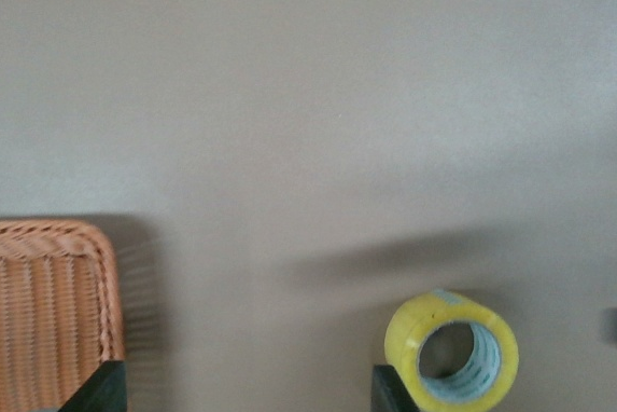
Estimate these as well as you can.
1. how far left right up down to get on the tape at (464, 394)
19.0 cm right, then 11.5 cm down
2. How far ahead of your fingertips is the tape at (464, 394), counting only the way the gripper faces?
roughly 22.2 cm
